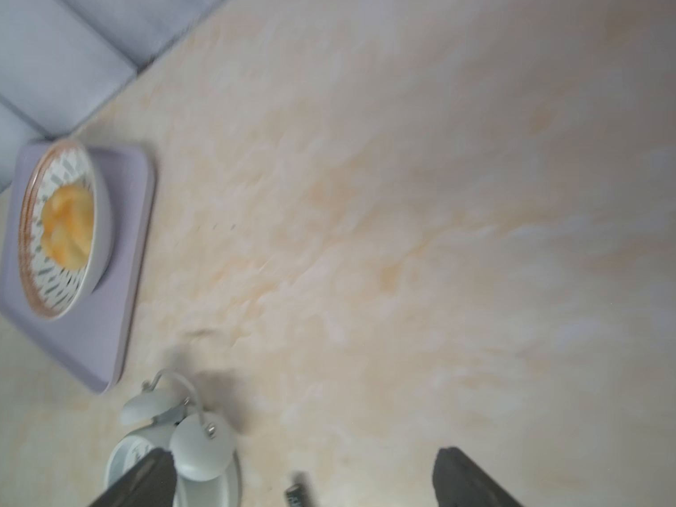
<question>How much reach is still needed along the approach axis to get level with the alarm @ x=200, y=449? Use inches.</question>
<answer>3.1</answer>
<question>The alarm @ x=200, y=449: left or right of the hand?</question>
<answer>left</answer>
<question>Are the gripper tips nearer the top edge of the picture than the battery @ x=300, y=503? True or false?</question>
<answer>True.</answer>
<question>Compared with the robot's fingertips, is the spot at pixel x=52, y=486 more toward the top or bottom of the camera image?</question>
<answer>Bottom.</answer>
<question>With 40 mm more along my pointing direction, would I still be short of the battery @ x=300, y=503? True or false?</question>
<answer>True.</answer>
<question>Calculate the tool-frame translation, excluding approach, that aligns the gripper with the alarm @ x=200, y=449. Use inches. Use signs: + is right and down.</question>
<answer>(-3.0, 4.4)</answer>
